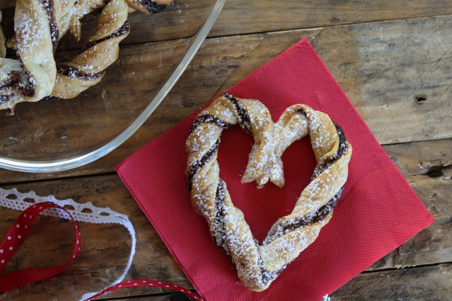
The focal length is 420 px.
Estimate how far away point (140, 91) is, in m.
0.31
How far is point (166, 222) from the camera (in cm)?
31.7
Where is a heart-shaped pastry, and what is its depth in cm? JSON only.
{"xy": [263, 171], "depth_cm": 31.2}
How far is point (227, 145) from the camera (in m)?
0.32
